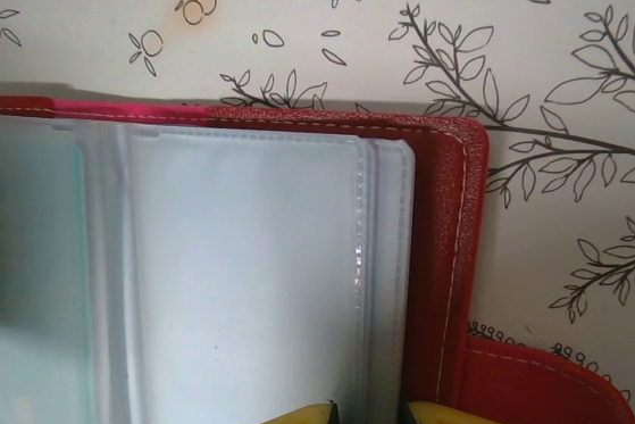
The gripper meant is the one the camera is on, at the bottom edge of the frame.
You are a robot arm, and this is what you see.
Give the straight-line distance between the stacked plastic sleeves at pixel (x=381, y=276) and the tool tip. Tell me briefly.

0.031 meters, roughly.

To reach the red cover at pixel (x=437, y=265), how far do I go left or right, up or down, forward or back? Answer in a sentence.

Go 0.013 meters to the right, 0.033 meters up and 0.008 meters forward.

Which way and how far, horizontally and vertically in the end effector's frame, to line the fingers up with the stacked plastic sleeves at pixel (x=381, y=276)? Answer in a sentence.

To center the stacked plastic sleeves at pixel (x=381, y=276) on the tool axis, the gripper moves 0.002 meters to the right and 0.030 meters up.

